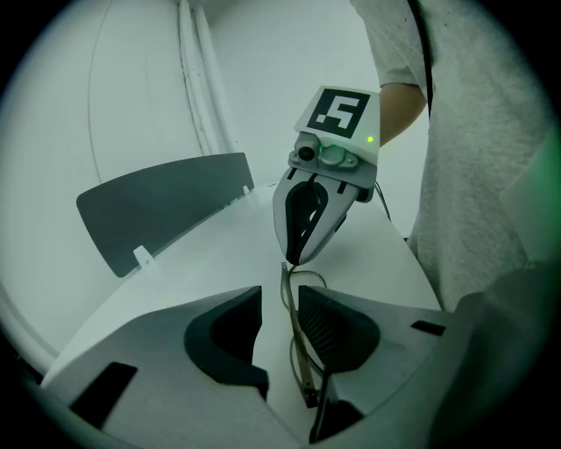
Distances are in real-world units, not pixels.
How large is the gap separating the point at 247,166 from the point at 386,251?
0.873 metres

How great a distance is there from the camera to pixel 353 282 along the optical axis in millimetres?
137

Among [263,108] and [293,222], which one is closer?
[293,222]

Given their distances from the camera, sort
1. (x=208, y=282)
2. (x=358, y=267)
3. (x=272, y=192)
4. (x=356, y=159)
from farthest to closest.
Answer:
(x=272, y=192) → (x=208, y=282) → (x=358, y=267) → (x=356, y=159)

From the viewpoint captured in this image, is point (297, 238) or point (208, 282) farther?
point (208, 282)

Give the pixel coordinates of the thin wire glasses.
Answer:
[303,361]

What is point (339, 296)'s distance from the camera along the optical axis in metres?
0.066

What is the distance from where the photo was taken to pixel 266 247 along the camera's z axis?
0.245 metres

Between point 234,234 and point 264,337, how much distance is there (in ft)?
0.855

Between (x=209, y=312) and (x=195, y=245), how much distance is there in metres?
0.346

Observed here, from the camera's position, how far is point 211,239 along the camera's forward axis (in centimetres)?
33.4

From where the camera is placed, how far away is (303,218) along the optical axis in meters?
0.177

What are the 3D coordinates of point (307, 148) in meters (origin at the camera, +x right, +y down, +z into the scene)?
(0.027, -0.080, 0.130)

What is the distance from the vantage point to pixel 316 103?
11.5 centimetres

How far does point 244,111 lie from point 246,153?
0.292m

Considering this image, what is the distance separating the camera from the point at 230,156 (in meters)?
0.675

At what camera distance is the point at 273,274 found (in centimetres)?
18.2

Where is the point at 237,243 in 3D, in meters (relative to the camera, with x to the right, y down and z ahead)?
(-0.097, 0.044, 0.285)
